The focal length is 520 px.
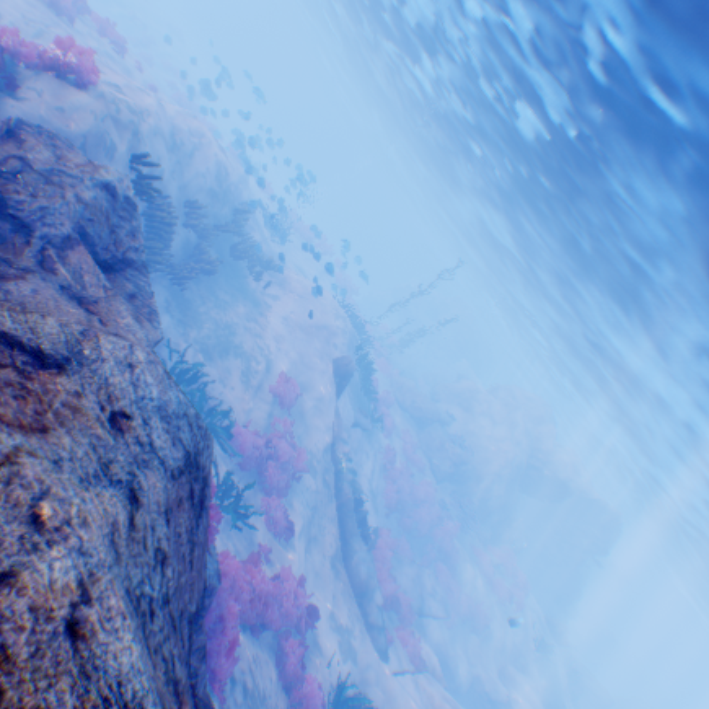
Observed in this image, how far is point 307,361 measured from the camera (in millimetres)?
20383

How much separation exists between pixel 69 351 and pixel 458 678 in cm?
2599

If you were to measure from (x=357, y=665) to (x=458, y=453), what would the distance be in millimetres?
16910

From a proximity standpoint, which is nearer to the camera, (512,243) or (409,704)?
(409,704)

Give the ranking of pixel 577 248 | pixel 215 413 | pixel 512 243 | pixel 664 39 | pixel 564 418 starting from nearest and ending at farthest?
pixel 664 39 → pixel 215 413 → pixel 577 248 → pixel 512 243 → pixel 564 418

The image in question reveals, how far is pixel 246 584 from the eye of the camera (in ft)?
33.5

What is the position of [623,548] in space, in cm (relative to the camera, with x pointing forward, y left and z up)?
(6051, -2791, -2012)

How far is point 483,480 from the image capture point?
32.1 metres

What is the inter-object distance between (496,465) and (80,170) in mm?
30452

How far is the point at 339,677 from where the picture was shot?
1321cm

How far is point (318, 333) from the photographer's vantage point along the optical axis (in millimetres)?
21989

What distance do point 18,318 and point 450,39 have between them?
20.9 meters

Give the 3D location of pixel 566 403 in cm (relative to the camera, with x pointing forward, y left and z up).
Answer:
(5409, -2033, -451)

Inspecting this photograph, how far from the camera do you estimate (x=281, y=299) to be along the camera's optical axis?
71.0 ft

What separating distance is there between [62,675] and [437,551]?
1062 inches

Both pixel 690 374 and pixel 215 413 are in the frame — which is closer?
pixel 215 413

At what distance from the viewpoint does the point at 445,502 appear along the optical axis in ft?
96.4

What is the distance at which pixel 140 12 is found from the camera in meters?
39.3

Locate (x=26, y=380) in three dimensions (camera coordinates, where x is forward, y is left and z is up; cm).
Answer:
(327, 218, -17)

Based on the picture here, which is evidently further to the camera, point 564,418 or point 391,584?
point 564,418

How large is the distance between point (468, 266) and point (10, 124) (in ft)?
183

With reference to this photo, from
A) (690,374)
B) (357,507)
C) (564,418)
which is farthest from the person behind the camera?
(564,418)

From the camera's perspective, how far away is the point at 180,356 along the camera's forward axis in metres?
13.7
